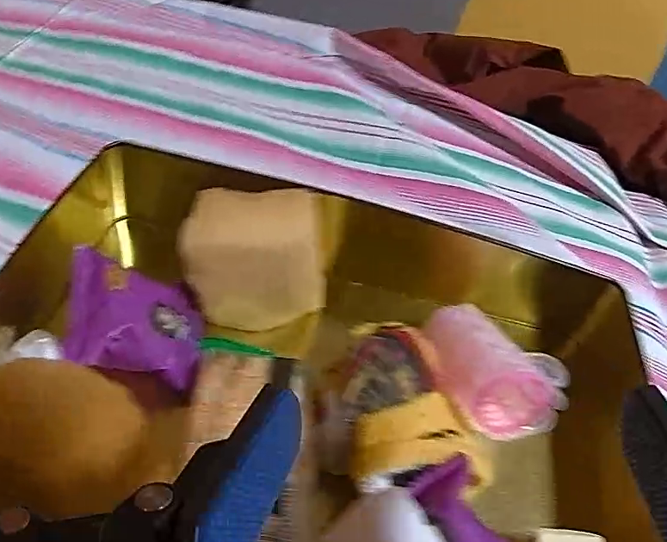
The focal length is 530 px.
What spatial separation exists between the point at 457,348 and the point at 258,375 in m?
0.081

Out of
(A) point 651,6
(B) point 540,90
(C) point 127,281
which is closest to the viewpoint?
(C) point 127,281

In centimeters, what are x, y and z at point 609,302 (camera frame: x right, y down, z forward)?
(13.8, 1.7, 24.1)

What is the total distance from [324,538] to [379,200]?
0.218 metres

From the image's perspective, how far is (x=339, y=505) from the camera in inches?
7.73

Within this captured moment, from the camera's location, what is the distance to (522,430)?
19.7cm

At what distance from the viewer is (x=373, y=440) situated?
0.180 meters

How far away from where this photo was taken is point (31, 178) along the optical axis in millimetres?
282

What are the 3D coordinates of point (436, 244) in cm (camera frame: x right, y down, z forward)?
(5.0, -1.3, 25.3)

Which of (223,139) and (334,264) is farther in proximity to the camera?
(223,139)

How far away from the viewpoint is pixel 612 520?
0.629 ft

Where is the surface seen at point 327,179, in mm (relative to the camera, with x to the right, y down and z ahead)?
(-5, -57, 330)

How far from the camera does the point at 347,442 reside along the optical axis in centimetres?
18.7

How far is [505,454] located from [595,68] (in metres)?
0.836

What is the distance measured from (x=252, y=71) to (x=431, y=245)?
0.727 ft

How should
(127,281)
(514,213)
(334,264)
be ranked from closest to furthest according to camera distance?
(127,281) → (334,264) → (514,213)

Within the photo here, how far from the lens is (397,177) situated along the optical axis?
1.105 feet

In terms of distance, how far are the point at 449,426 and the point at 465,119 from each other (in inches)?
10.51

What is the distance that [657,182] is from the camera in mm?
386

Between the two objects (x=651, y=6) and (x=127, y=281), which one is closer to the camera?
(x=127, y=281)

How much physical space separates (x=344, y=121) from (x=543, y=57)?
313 mm

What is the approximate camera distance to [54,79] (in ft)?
1.137
